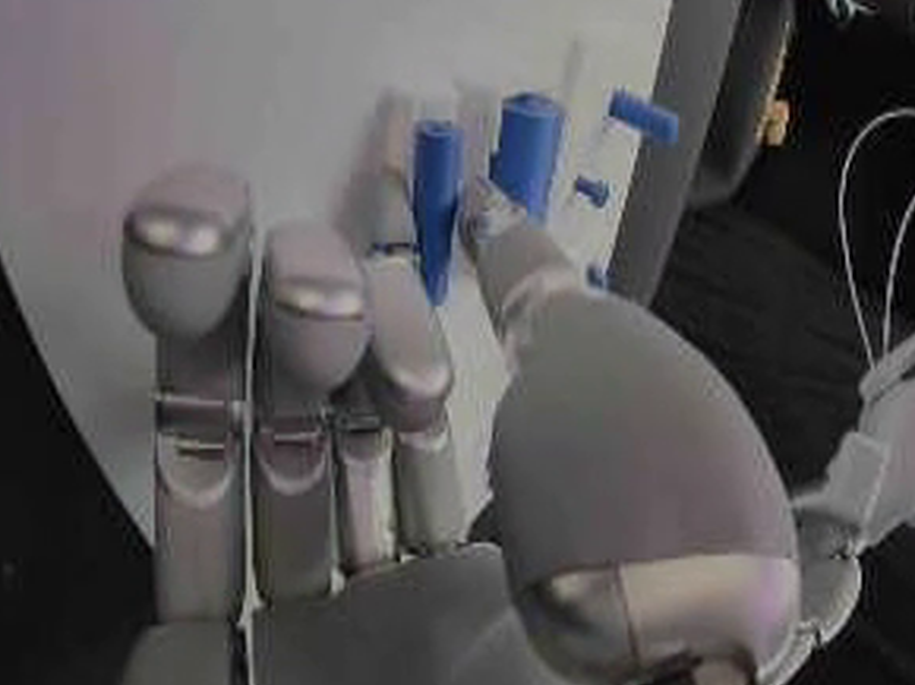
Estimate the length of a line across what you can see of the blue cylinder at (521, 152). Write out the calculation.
True size ≈ 2.2 cm
Endpoints: (498, 148), (557, 159)
Size in pixels = √((557 − 498)² + (159 − 148)²) = 60 px
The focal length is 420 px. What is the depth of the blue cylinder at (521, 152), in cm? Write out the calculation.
Distance from the camera = focal length × true size ÷ size in pixels = 420 × 2.2 ÷ 60 = 15.4 cm
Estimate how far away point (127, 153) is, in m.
0.07
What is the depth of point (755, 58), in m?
1.09
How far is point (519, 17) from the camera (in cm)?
15.1
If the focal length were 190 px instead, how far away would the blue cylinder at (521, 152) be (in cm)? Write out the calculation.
Distance from the camera = focal length × true size ÷ size in pixels = 190 × 2.2 ÷ 60 = 7.0 cm
